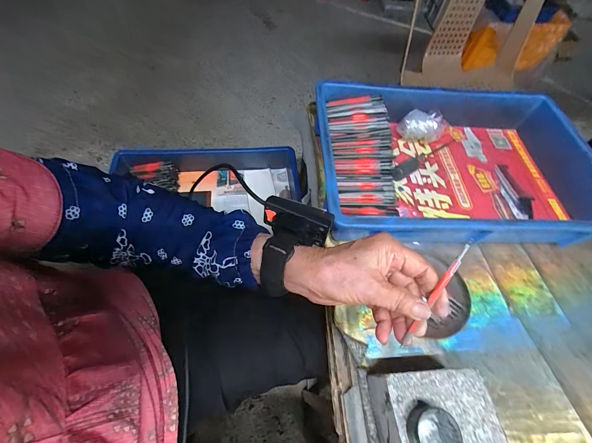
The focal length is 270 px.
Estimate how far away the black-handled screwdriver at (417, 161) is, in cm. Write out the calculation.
Opposite edges: (391, 175), (455, 140)
Real size across the view ≈ 12.6 cm
Apparent size = √((455 - 391)² + (175 - 140)²) = 73 px
Distance from the camera = focal length · real size / apparent size = 270 · 12.6 / 73 = 46.6 cm
